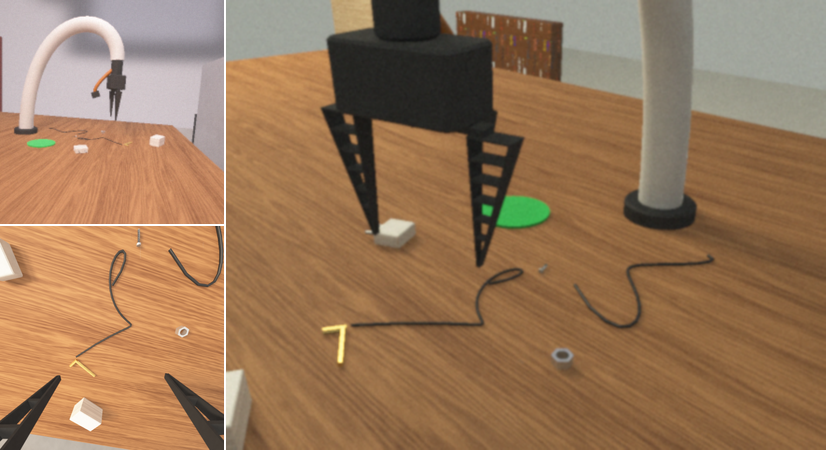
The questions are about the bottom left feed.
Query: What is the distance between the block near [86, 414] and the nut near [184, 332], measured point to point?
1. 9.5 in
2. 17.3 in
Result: 1
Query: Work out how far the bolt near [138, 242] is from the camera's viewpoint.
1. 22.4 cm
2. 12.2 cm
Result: 2
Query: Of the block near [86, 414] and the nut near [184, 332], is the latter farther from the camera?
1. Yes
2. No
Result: 2
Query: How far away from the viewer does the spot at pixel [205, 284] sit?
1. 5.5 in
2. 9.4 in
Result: 1
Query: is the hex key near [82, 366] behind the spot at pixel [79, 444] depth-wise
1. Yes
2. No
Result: 2
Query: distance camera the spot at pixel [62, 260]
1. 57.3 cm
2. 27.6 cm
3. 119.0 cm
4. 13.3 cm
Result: 4
